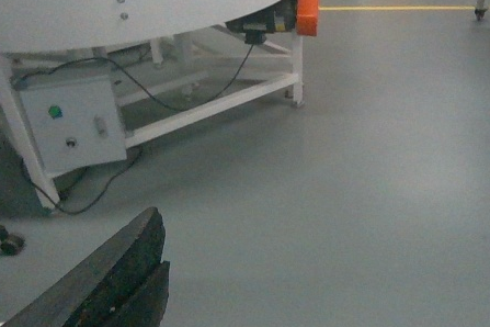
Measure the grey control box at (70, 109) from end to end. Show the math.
True span ≈ 33.6 cm
Endpoints: (60, 71), (86, 166)
Span in the image = √((86 - 60)² + (166 - 71)²) = 98 px
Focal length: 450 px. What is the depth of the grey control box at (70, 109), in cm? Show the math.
Depth = focal length · true span / span in the image = 450 · 33.6 / 98 = 154.3 cm
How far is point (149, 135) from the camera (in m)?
1.696
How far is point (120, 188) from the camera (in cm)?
167.1
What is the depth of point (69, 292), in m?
0.071
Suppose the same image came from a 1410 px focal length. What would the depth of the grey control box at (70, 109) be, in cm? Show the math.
Depth = focal length · true span / span in the image = 1410 · 33.6 / 98 = 483.4 cm
